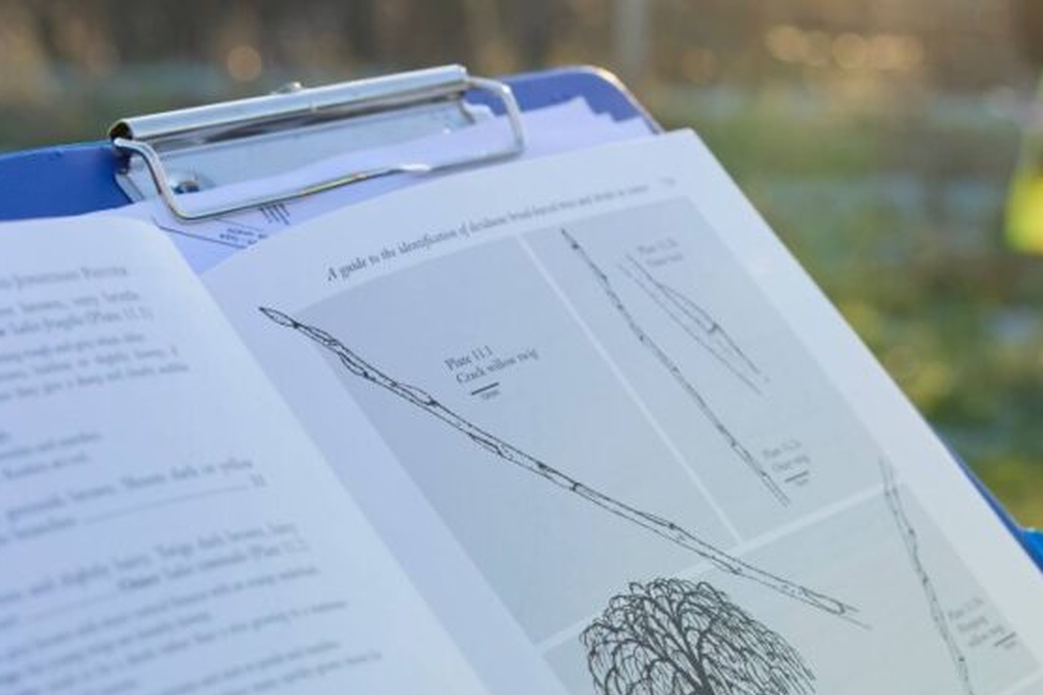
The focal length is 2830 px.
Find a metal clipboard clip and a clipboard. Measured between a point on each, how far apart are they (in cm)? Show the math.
Metal clipboard clip: at (305, 136), depth ≈ 63.5 cm
Clipboard: at (438, 109), depth ≈ 66.6 cm
Gap in the image plane ≈ 2.9 cm
Depth gap = 66.6 - 63.5 = 3.1 cm
Straight-line distance = √(gap in the image plane² + depth gap²) = √(2.9² + 3.1²) = 4.2 cm
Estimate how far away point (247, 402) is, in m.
0.54
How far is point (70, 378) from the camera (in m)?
0.52
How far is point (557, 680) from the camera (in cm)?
55.8
